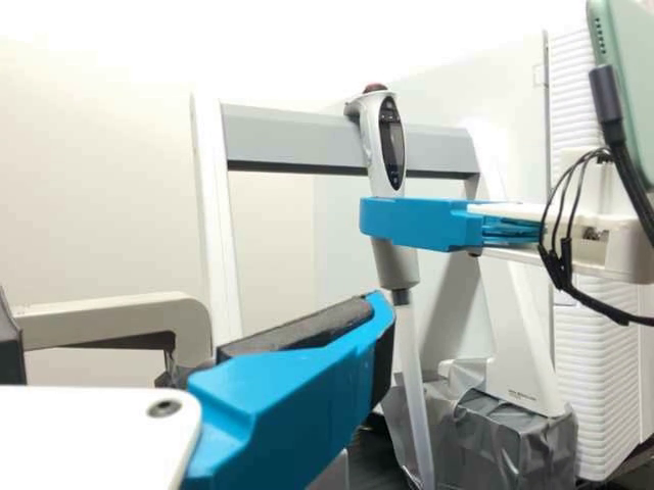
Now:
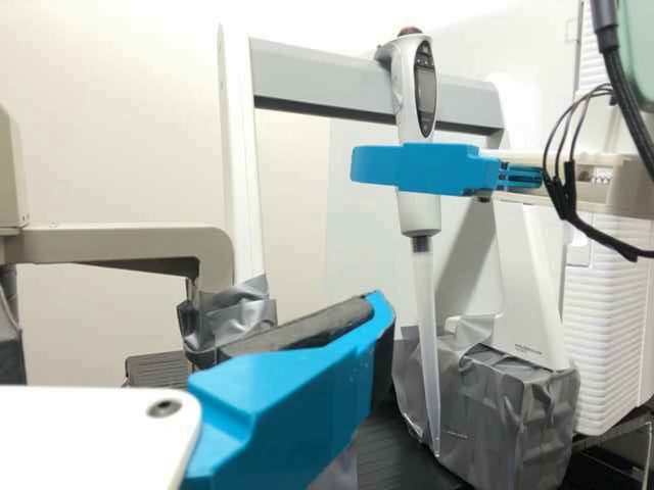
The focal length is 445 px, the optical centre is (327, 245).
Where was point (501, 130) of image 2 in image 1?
[477, 174]
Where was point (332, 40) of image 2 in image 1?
[313, 84]
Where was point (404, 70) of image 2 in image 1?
[370, 126]
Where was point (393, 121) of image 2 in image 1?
[366, 174]
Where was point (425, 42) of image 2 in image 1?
[389, 98]
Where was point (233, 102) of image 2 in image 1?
[206, 170]
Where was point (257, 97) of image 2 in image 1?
[230, 161]
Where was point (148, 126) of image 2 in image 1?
[135, 178]
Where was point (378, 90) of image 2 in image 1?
[348, 144]
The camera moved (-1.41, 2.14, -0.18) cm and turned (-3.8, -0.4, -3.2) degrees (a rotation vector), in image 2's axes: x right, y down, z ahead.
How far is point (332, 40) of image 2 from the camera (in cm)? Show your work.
In image 1: (313, 84)
Lens distortion: small
Without the rotation = (313, 84) rotated by (3.8, 0.4, 3.2) degrees = (326, 49)
Disparity in y = 49 - 40 = 9 px, too small to triangulate
Depth by eye ≈ 100.9 cm
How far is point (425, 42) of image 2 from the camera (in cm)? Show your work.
In image 1: (389, 98)
Lens distortion: small
Without the rotation = (389, 98) rotated by (3.8, 0.4, 3.2) degrees = (403, 68)
Disparity in y = 68 - 42 = 26 px
Pixels from centre = 68 - 245 = -177 px
Depth = (focal length · move down - pixels from centre · move ahead) / disparity = (445 · 2.14 - (-177) · (-0.18)) / 26 = (952.3 - 31.86) / 26 = 920.44 / 26 = 35.4 cm
